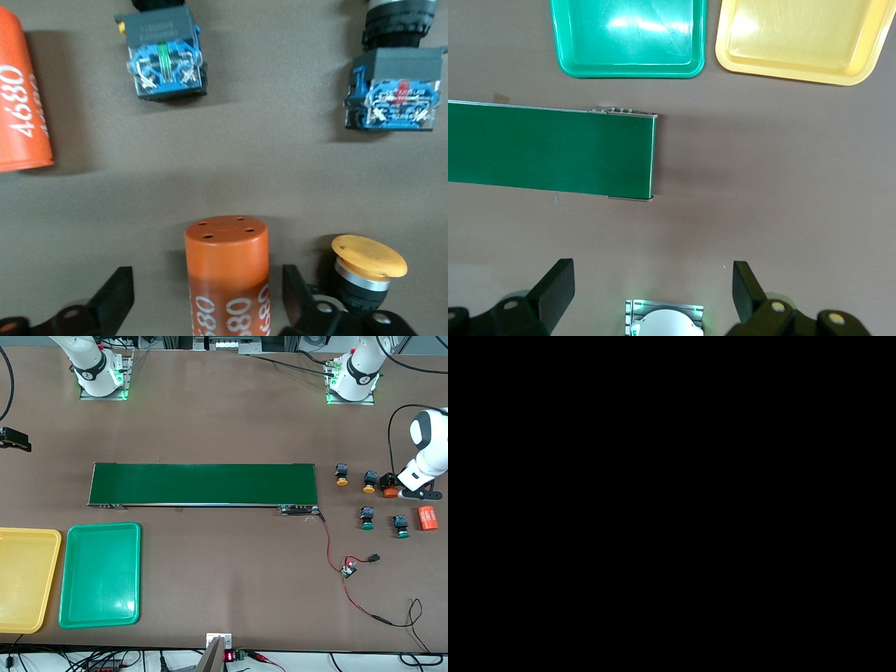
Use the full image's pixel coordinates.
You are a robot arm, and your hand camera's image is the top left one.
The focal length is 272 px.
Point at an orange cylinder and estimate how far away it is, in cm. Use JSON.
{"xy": [228, 276], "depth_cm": 12.9}
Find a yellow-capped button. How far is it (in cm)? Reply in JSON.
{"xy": [367, 270], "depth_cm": 14.0}
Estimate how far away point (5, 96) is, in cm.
13.1
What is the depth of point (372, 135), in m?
0.16
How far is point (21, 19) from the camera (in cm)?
15.5
